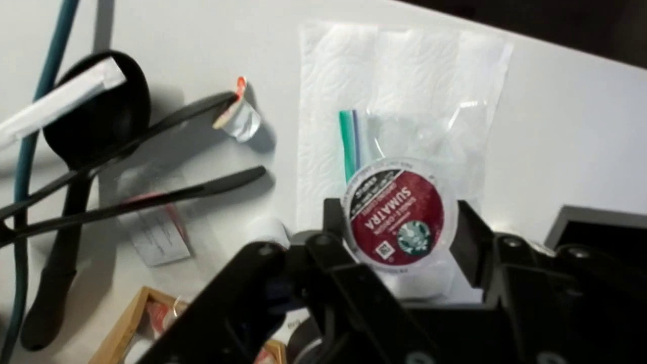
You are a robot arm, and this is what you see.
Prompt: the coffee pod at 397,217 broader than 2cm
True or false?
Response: true

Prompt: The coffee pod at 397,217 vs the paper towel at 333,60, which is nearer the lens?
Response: The coffee pod, it seems.

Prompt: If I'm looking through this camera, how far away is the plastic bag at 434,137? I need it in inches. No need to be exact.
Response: That's 14in.

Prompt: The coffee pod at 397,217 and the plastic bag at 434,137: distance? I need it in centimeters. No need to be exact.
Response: approx 22cm

